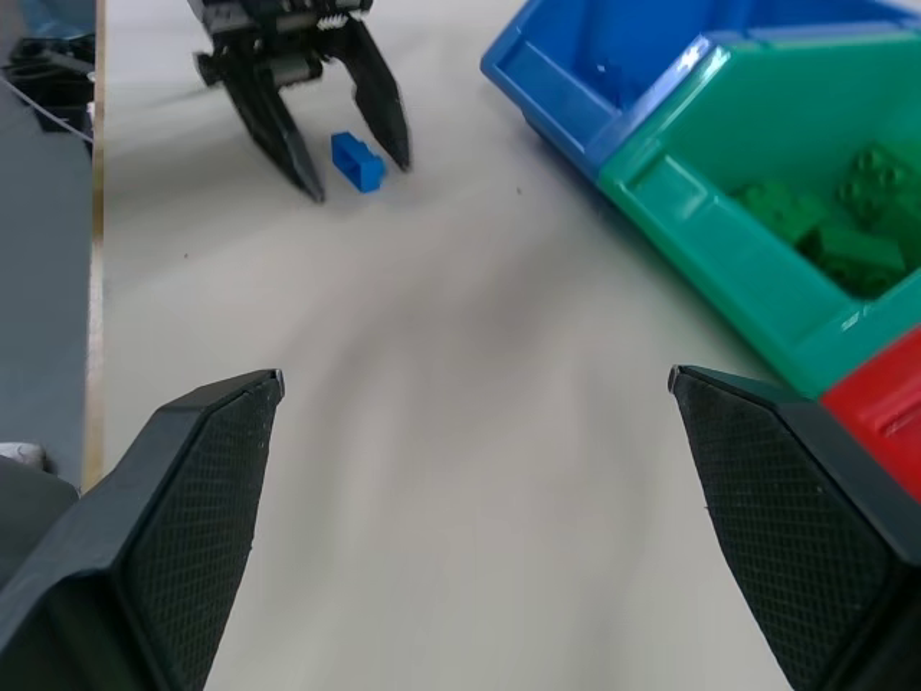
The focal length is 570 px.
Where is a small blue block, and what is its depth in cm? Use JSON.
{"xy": [356, 161], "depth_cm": 25.7}
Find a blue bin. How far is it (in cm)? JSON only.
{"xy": [609, 78], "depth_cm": 32.2}
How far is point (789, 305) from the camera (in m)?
0.180
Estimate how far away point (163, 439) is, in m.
0.068
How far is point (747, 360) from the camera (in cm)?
20.7
